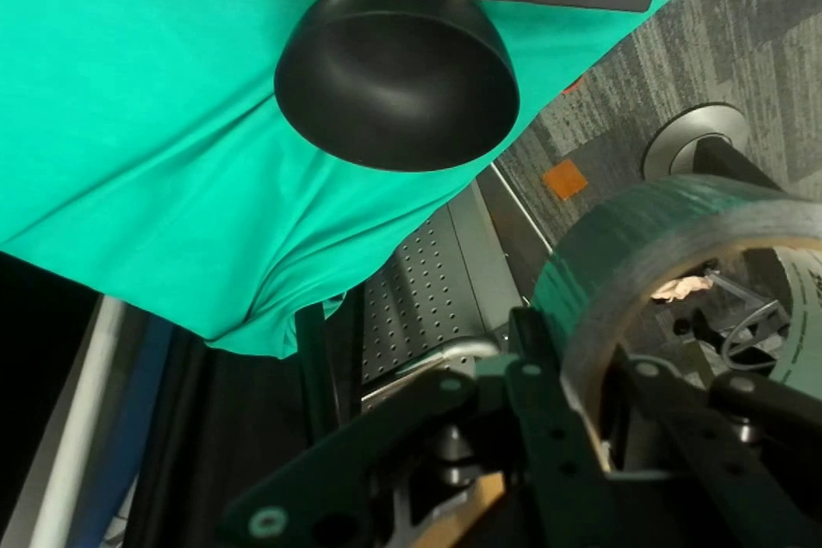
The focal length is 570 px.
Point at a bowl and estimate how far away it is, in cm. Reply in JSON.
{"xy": [400, 90], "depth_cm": 43.9}
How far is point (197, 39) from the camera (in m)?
0.405
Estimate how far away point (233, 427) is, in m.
0.560
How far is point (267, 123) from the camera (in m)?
0.451
